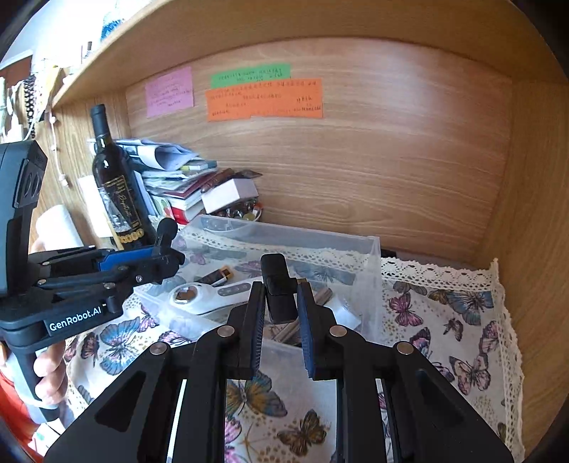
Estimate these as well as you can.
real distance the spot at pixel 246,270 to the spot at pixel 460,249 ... 0.379 m
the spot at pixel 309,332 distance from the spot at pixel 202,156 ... 0.408 m
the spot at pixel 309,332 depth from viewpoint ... 0.079 m
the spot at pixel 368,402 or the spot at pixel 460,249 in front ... the spot at pixel 368,402
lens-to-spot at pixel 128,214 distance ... 0.298 m
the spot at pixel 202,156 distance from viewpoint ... 0.398 m
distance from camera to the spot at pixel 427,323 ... 0.212 m
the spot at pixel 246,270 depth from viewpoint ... 0.318 m
